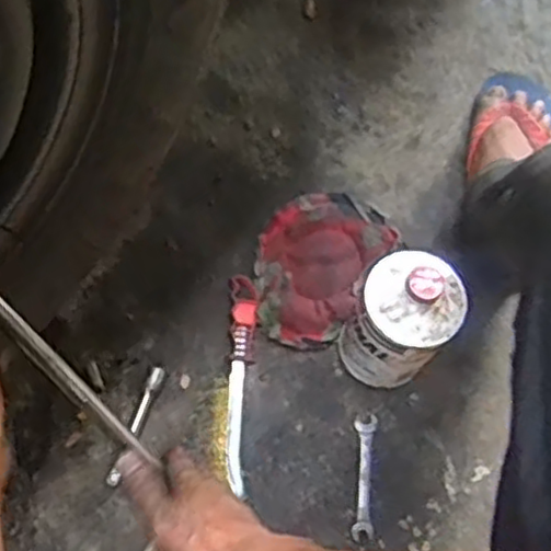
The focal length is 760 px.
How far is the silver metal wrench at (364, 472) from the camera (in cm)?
77.4
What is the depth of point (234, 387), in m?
0.800
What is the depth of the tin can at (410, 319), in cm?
72.6
